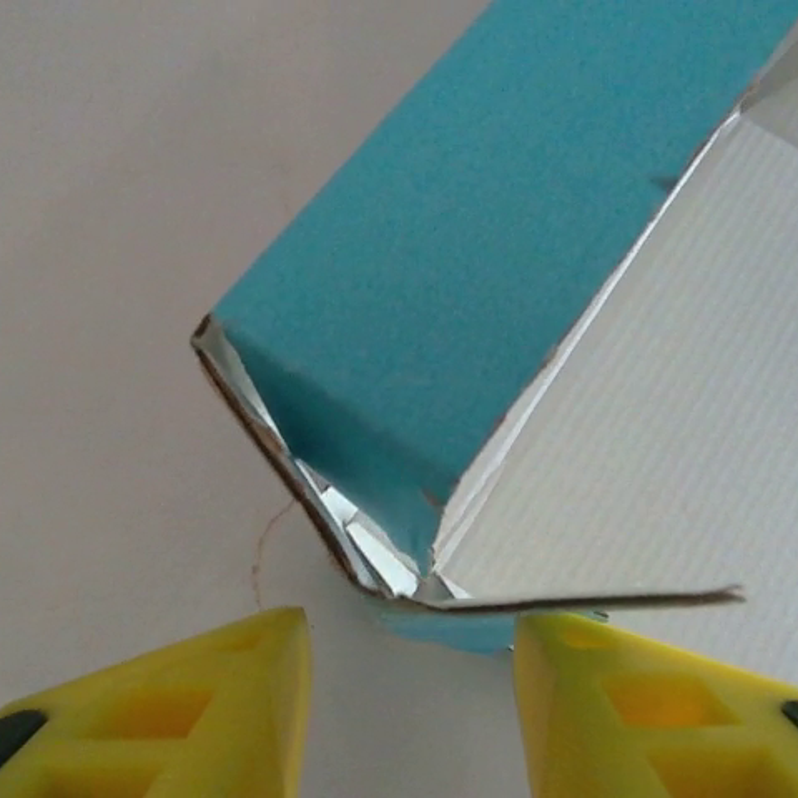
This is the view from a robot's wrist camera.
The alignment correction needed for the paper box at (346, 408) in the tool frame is 7 millimetres to the left and 44 millimetres up.
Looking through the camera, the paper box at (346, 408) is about 62 millimetres away.
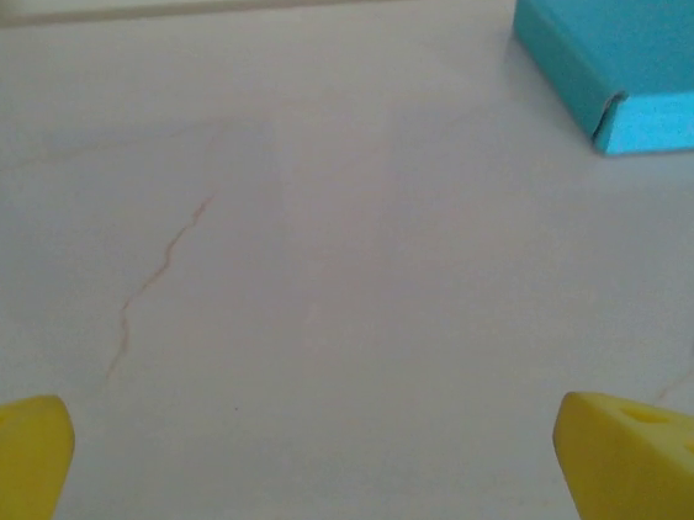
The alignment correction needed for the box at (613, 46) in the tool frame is 160 millimetres to the right and 54 millimetres up.
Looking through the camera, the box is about 252 millimetres away.
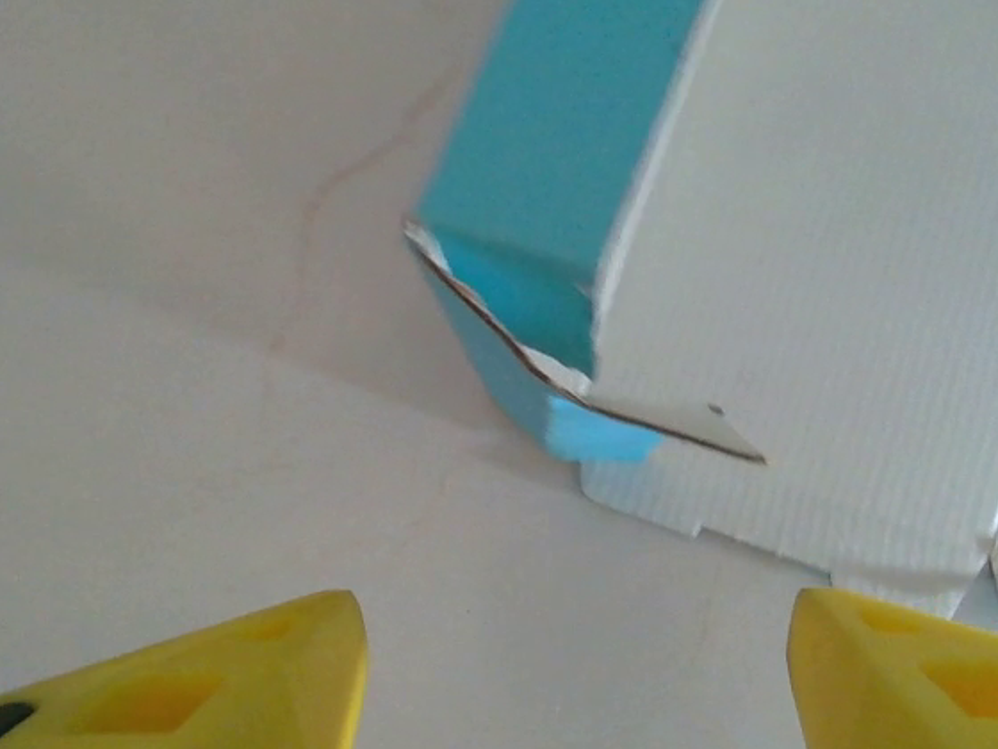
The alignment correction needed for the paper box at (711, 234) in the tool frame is 45 millimetres to the right and 12 millimetres up.
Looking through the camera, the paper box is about 227 millimetres away.
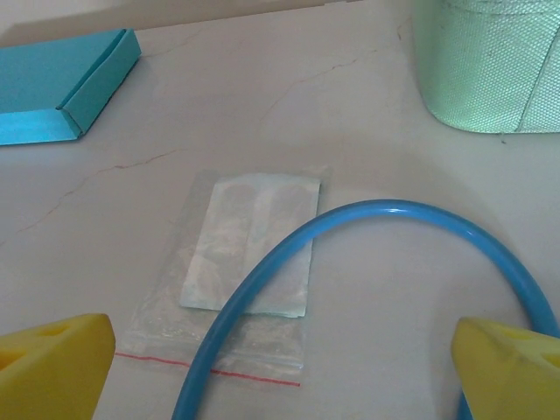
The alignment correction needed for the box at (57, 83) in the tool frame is 197 millimetres to the left and 37 millimetres up.
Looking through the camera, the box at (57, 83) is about 297 millimetres away.
